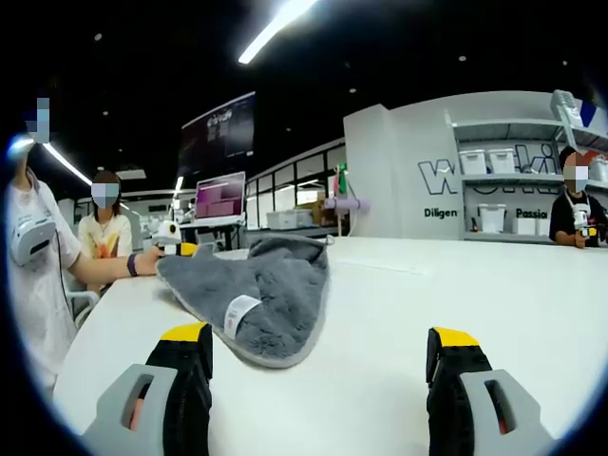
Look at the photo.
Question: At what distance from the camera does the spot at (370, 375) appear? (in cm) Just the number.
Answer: 12.2

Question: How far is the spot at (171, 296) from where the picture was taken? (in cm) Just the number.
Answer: 28.1

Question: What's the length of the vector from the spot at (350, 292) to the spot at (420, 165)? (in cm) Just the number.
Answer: 270.2

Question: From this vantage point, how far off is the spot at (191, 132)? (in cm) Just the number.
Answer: 90.6

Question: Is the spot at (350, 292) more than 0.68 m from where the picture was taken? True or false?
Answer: False.

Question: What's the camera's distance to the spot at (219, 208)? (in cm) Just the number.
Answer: 96.5

